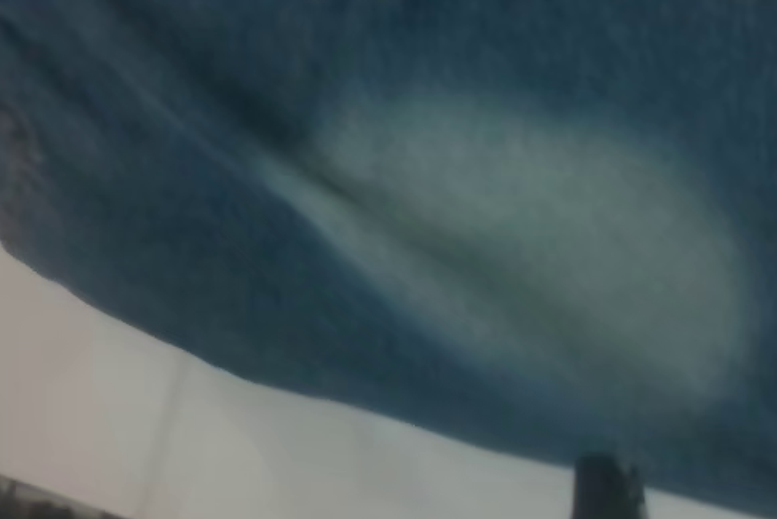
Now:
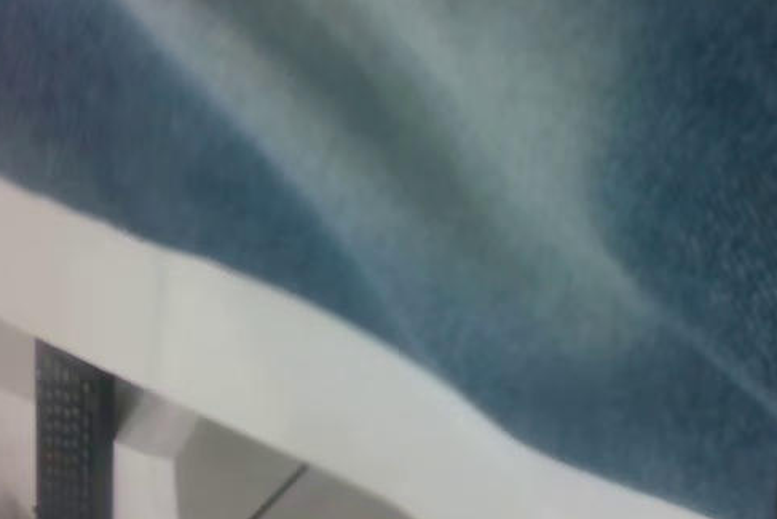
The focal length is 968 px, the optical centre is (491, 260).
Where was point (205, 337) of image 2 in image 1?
[231, 477]
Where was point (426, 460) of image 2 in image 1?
out of view
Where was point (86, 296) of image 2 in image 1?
[114, 449]
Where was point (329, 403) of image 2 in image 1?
out of view
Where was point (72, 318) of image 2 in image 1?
[94, 469]
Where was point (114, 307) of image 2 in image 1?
[142, 457]
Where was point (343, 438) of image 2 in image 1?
out of view
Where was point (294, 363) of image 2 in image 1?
[314, 492]
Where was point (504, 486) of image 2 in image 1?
out of view
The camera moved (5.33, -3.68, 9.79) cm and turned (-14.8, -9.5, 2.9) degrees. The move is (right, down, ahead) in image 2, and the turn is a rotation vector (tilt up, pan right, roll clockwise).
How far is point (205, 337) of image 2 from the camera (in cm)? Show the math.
Match in image 1: (231, 477)
Lens distortion: small
Corrected for the turn = (231, 477) rotated by (14.8, 9.5, -2.9) degrees = (407, 229)
Disparity in x = 407 − 205 = 202 px
Pixels from centre = 407 − 491 = -84 px
Depth = (focal length × move right − pixels from centre × move ahead) ÷ disparity = (968 × 5.33 − (-84) × 9.79) ÷ 202 = (5159.44 − (-822.36)) ÷ 202 = 5981.8 ÷ 202 = 29.6 cm
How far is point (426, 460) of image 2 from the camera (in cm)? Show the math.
Match in image 1: out of view, so can't triangulate
Depth ≈ 24.8 cm
